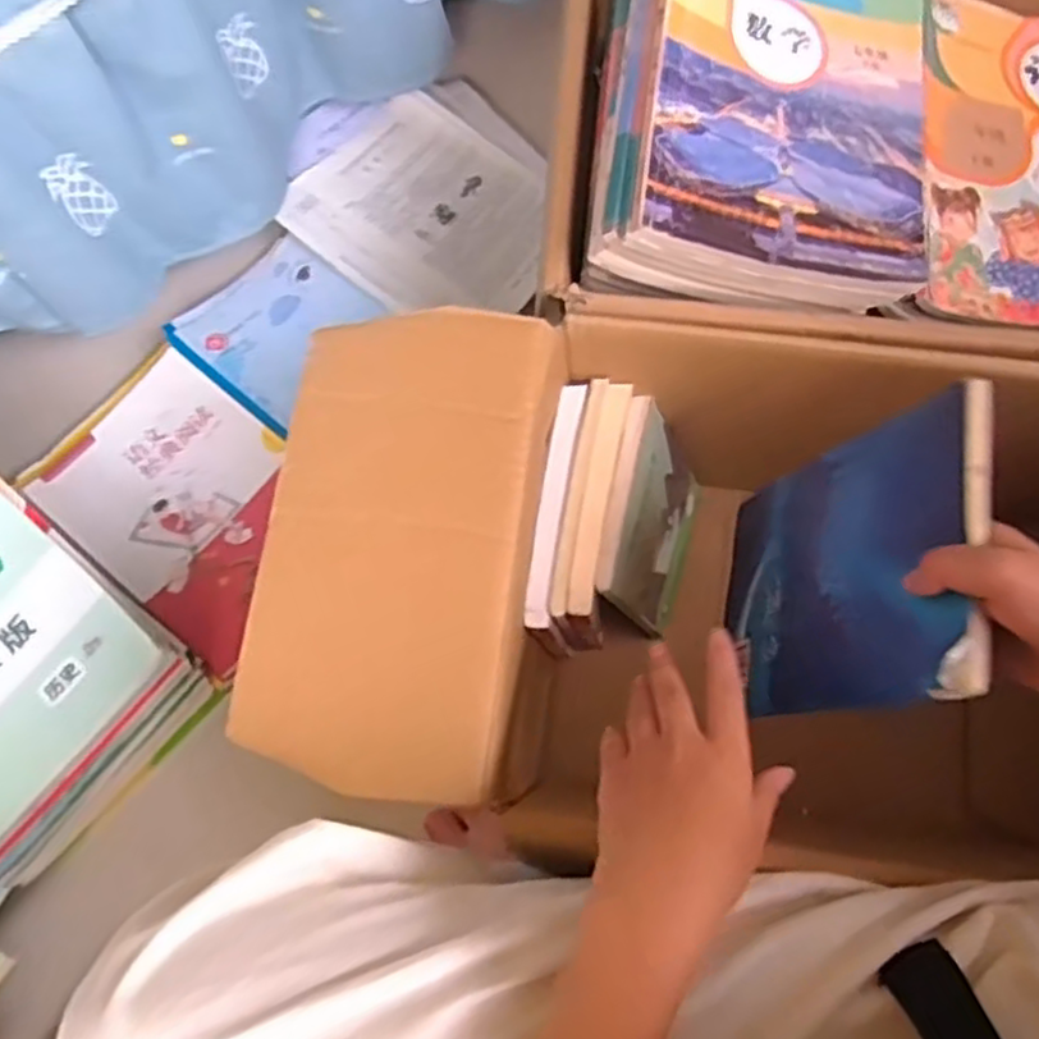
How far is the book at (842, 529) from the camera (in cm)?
48.6
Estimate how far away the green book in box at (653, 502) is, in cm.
68.4
